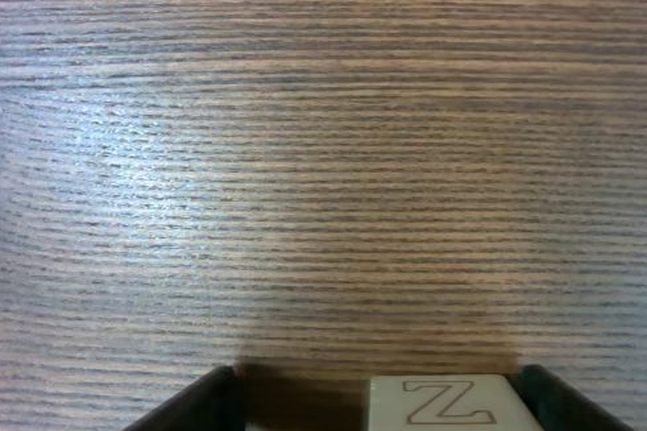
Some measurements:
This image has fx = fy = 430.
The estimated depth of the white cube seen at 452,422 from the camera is eight centimetres.
